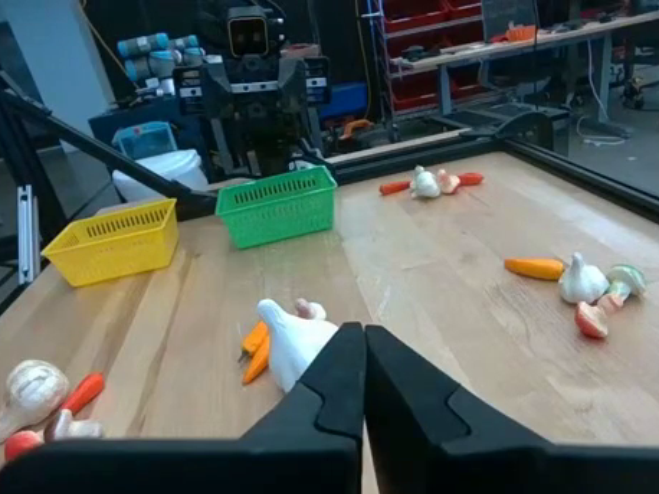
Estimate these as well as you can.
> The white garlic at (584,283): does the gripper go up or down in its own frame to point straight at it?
Down
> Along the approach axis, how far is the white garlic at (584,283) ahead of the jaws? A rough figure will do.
About 23 cm
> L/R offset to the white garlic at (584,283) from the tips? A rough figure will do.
19 cm to the right
